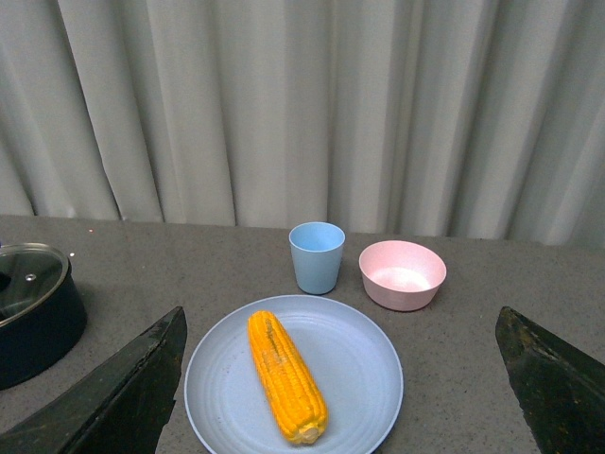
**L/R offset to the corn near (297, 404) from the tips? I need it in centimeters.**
Left: 1.3 cm.

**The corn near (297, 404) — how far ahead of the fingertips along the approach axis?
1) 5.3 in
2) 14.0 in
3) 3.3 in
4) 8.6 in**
1

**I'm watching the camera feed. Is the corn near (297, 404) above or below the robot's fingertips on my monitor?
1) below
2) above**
1

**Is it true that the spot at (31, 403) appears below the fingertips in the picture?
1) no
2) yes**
2

